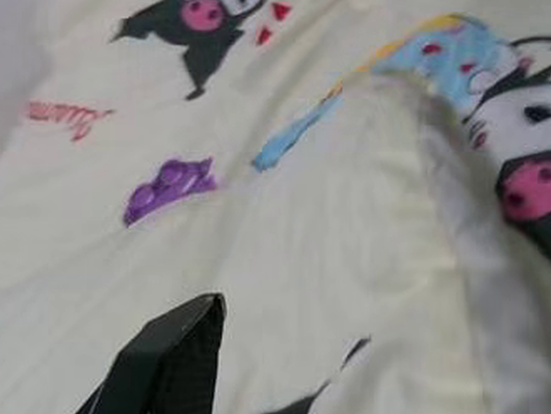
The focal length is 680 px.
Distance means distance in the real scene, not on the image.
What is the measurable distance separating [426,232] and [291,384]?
0.266 ft

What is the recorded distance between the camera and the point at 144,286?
1.268ft

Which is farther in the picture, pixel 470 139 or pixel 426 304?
pixel 470 139

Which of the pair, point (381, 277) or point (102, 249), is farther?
point (102, 249)

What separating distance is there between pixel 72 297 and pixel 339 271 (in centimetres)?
20.4

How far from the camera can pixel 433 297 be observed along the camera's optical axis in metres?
0.24

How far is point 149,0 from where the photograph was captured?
77.5 centimetres

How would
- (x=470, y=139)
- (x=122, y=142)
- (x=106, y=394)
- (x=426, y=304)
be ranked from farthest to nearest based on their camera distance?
(x=122, y=142) > (x=470, y=139) > (x=426, y=304) > (x=106, y=394)

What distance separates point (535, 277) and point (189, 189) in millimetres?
334

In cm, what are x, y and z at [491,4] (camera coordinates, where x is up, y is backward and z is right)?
(15.0, -48.5, 15.9)

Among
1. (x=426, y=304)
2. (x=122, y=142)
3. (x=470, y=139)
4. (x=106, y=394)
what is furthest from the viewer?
(x=122, y=142)

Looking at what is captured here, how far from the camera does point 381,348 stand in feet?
0.80

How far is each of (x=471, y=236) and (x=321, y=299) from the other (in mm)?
70

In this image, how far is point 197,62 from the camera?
2.175 feet

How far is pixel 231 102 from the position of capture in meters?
0.59

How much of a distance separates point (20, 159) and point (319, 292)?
51.4 centimetres

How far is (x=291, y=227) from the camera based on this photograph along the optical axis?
1.067 ft

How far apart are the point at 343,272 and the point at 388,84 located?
4.35 inches

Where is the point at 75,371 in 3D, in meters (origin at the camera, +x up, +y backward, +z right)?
(-0.086, -0.369, -0.103)

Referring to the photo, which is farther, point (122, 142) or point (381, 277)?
point (122, 142)

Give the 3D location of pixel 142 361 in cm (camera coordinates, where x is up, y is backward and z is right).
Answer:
(-1.9, -8.7, -1.6)

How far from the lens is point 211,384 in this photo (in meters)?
0.10

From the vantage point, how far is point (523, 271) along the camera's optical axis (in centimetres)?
24.9
